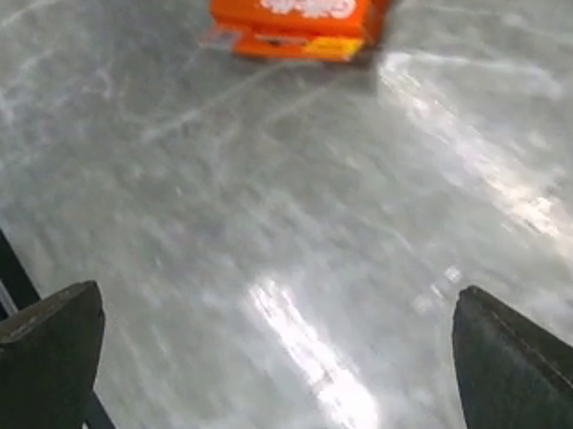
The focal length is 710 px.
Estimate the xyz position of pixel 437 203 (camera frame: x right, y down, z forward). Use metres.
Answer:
(0.079, -0.006, 0.369)

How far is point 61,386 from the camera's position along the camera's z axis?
0.125 m

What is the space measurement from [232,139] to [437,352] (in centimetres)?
17.4

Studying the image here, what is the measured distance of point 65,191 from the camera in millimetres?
469

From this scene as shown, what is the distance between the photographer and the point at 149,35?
46.9 cm

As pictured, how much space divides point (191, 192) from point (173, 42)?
4.12 inches

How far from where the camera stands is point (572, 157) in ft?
1.139

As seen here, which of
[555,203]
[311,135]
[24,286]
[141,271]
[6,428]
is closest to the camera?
[6,428]

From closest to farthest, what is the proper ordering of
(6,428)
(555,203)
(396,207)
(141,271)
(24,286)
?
1. (6,428)
2. (555,203)
3. (396,207)
4. (141,271)
5. (24,286)

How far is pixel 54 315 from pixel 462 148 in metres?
0.285

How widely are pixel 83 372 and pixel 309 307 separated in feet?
0.833

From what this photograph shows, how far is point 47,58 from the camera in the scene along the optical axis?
1.645ft

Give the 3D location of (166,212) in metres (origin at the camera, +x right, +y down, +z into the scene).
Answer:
(-0.074, -0.001, 0.435)

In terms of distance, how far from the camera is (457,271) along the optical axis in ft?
1.173

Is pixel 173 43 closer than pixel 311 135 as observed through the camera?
No

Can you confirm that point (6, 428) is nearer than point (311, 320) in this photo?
Yes

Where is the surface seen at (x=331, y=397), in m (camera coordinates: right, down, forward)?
(0.023, 0.096, 0.370)

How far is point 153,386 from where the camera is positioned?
1.355 feet

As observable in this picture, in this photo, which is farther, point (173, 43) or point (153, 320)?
point (173, 43)

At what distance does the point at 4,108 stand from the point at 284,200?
0.775 feet

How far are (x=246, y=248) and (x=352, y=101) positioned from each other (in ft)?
0.339

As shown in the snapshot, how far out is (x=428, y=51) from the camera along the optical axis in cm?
38.9

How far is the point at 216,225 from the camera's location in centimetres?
41.9
